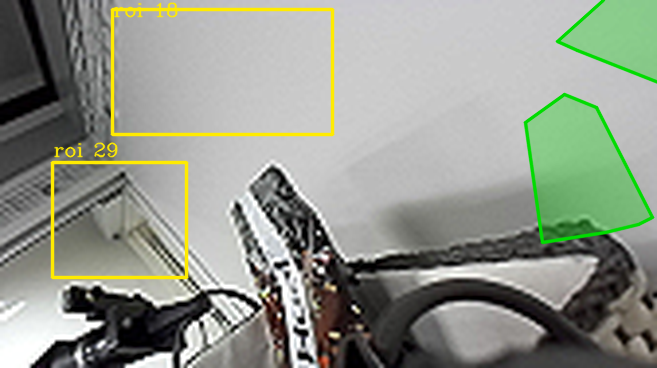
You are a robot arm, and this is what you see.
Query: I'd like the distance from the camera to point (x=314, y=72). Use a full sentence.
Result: From where the picture was taken, point (x=314, y=72) is about 0.451 m away.
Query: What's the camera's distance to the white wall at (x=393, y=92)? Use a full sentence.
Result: By my estimate, the white wall at (x=393, y=92) is 0.389 m from the camera.
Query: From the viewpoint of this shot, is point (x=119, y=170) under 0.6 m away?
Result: No
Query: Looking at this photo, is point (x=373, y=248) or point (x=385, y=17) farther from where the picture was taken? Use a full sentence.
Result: Seen from the camera, of point (x=373, y=248) and point (x=385, y=17) the further one is point (x=373, y=248).
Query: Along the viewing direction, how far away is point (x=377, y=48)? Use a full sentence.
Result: The range from the camera to point (x=377, y=48) is 0.371 m.
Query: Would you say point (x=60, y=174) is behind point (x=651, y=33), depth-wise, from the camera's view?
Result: Yes
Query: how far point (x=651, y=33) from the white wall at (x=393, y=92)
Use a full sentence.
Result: Measured in 3D, the distance from point (x=651, y=33) to the white wall at (x=393, y=92) is 0.213 m.
